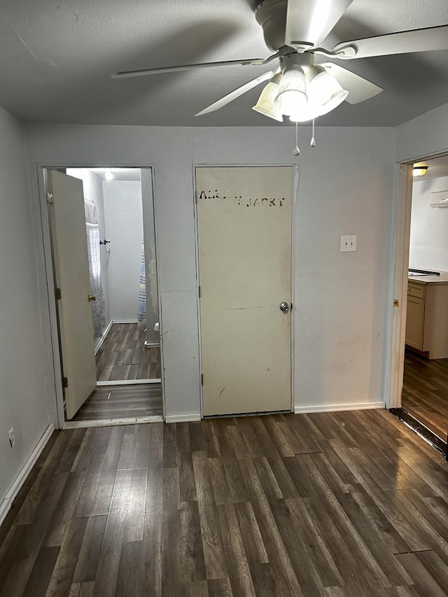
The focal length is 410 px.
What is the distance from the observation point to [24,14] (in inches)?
54.5

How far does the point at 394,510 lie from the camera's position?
2.18 metres

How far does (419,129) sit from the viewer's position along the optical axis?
279 cm

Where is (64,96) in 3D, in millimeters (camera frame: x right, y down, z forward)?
(-871, -1101, 2217)

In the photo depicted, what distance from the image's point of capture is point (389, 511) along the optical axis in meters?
2.18

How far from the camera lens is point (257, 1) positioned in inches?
52.1

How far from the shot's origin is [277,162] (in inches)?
121

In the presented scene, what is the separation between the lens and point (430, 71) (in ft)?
6.40

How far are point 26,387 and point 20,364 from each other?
0.18m

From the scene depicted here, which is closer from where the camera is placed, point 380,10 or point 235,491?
point 380,10

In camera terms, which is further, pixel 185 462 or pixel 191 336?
pixel 191 336

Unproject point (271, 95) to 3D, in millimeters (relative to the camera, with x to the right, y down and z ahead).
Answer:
(178, -753, 1510)

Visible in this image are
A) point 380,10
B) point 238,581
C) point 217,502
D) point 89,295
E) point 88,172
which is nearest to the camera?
point 380,10

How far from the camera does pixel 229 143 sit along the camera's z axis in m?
3.00

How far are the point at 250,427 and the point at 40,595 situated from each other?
1755mm

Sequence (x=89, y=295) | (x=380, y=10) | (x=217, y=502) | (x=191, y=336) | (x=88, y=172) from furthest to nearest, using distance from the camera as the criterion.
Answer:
(x=88, y=172) > (x=89, y=295) > (x=191, y=336) > (x=217, y=502) > (x=380, y=10)

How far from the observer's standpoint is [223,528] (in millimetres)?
2076

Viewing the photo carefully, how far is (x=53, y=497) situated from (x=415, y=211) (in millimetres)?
5471

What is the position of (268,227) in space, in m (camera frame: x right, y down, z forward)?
(0.34, -0.55, 3.11)

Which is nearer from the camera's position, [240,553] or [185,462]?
[240,553]

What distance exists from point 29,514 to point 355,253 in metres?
2.78

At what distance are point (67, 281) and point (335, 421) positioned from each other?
2.38 metres

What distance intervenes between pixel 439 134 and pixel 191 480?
8.76 ft
